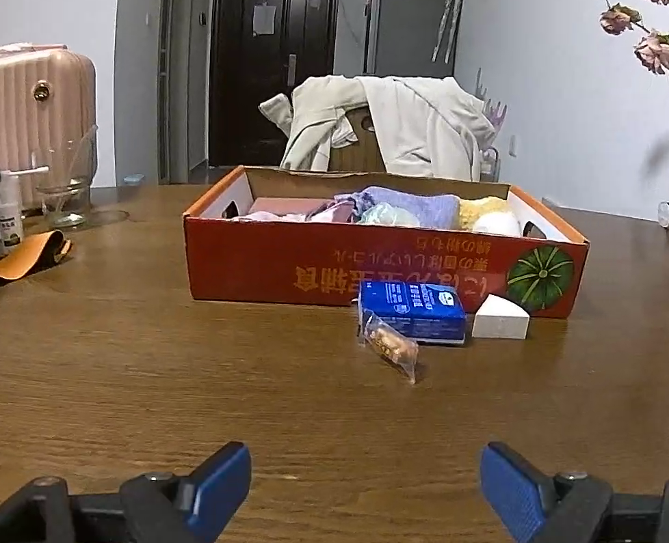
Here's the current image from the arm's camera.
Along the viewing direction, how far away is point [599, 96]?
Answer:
1.29 metres.
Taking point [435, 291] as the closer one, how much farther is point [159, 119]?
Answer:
3.24 metres.
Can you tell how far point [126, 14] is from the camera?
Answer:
2.61 metres.
